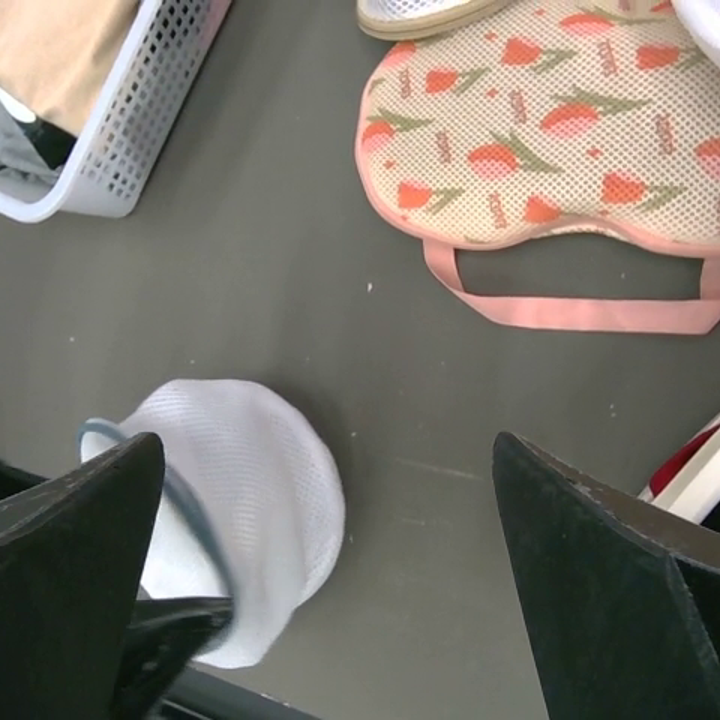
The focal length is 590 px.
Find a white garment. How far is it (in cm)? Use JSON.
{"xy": [260, 473], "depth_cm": 36.5}
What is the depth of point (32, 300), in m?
0.542
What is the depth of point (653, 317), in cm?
35.9
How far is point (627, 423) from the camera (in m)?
0.358
